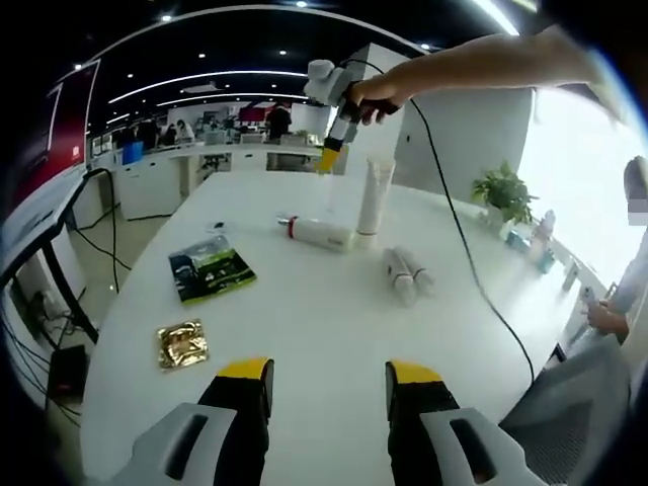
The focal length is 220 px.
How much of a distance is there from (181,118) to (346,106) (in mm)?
6097

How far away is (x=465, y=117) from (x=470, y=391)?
127.32 inches

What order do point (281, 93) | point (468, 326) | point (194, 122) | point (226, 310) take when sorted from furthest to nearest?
point (281, 93) → point (194, 122) → point (468, 326) → point (226, 310)

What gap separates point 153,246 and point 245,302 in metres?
0.271

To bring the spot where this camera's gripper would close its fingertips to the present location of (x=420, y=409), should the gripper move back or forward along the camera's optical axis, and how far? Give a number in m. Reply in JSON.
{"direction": "back", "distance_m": 0.061}

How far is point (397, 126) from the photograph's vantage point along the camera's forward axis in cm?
240.2

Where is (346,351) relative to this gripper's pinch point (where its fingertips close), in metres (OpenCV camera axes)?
(0.020, 0.048, 0.103)

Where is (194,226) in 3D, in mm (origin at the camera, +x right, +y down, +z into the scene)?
(-311, -86, 411)

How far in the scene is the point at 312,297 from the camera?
0.294 metres

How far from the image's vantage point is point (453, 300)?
0.337 meters

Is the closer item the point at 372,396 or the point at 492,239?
the point at 372,396

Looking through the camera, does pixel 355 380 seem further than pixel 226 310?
No

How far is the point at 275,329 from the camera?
238mm

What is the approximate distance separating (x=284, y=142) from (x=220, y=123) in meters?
2.729

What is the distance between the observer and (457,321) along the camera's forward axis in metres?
0.293

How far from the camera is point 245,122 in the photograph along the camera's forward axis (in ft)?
12.239

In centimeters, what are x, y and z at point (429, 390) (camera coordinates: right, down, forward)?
(4.3, 5.5, 7.4)

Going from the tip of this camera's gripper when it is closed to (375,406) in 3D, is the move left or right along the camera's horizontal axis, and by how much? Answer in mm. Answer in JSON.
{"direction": "right", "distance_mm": 45}

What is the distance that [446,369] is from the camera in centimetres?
21.7

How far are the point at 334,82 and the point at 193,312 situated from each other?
0.381 metres

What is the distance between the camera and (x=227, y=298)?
261 mm

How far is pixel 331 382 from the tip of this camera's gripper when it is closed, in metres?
0.097

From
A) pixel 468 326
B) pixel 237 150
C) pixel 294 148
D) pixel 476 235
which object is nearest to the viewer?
pixel 468 326

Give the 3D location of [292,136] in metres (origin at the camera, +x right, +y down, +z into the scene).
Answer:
(-0.655, -2.119, 3.050)

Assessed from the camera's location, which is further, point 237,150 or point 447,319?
point 237,150

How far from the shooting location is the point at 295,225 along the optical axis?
408mm

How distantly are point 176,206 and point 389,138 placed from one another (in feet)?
9.616
